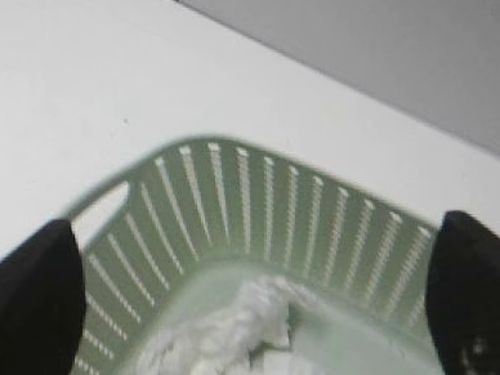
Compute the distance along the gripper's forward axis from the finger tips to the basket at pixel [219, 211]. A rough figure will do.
about 0.14m
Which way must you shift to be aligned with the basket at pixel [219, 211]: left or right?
left
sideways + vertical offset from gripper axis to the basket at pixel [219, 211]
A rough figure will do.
left by 0.02m / down by 0.07m
